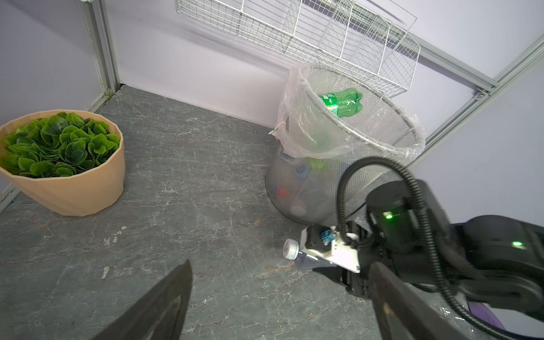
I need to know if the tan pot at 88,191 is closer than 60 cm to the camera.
Yes.
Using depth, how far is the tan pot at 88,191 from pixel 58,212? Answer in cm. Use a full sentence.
distance from the tan pot at 88,191 to pixel 58,212 is roughly 7.7 cm
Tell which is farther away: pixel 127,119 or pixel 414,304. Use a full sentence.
Comparing pixel 414,304 and pixel 127,119, the more distant object is pixel 127,119.
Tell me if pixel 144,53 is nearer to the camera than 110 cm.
Yes.
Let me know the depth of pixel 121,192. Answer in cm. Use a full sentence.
The distance between the lens and pixel 121,192 is 36.8 cm.
